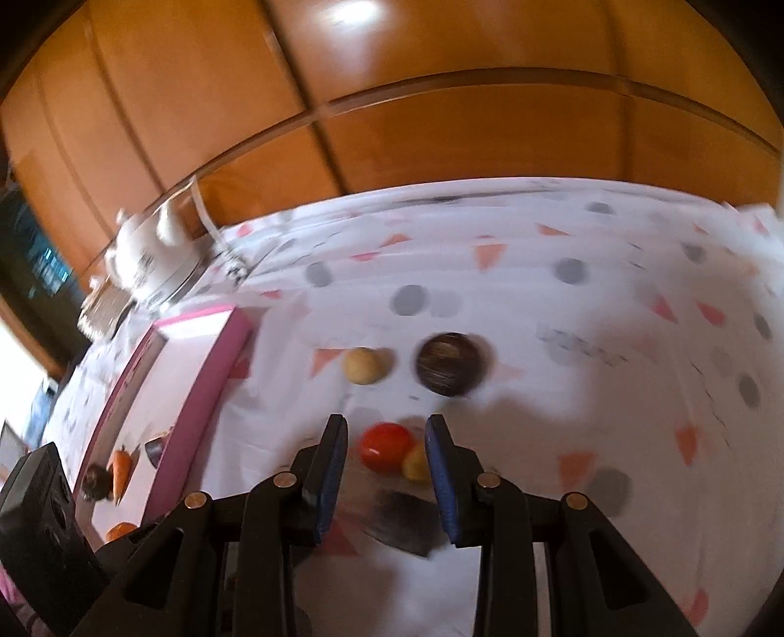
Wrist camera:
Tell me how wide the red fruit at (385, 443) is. 2.6 cm, roughly.
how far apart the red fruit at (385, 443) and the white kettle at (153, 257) Estimated: 45.8 cm.
